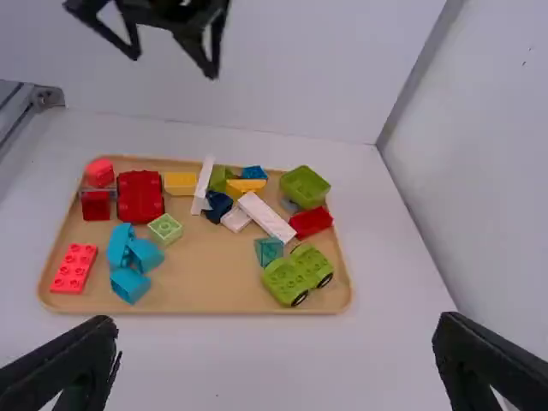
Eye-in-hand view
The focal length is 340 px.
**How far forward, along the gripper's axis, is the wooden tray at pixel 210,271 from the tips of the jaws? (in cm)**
29.0 centimeters in the pointing direction.

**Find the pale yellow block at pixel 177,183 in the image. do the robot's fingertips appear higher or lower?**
In the image, the robot's fingertips appear lower than the pale yellow block at pixel 177,183.

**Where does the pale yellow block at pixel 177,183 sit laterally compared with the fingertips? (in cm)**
Roughly 14.9 centimeters to the left for the pale yellow block at pixel 177,183.

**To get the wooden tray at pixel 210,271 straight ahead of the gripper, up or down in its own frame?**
In the gripper's frame, the vertical direction toward the wooden tray at pixel 210,271 is down.

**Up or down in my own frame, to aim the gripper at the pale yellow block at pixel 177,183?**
For pointing at the pale yellow block at pixel 177,183, the required vertical shift in gripper coordinates is down.

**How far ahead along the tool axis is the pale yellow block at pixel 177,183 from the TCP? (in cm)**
40.1 centimeters from the fingertips.

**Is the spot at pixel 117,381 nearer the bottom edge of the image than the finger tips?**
Yes.

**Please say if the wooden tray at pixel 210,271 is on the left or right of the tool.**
Left.

